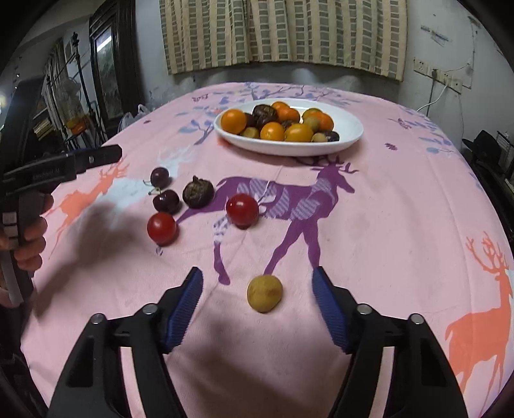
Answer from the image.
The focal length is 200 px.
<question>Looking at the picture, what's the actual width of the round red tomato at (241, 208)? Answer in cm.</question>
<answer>3.1 centimeters</answer>
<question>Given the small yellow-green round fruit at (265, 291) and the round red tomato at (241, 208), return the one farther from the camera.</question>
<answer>The round red tomato</answer>
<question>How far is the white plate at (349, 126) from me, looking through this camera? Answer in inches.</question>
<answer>11.7 inches</answer>
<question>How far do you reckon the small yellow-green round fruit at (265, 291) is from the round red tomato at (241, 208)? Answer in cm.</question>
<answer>7.9 centimeters</answer>
